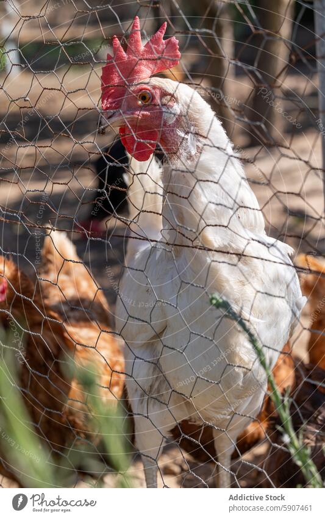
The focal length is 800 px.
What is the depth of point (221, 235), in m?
0.692
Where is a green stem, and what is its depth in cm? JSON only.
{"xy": [277, 399], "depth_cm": 57.3}
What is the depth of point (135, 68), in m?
0.726
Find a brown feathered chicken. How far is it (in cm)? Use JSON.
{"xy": [82, 323], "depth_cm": 98.8}
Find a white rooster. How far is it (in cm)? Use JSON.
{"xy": [189, 263], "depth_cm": 71.0}
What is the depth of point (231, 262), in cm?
70.6
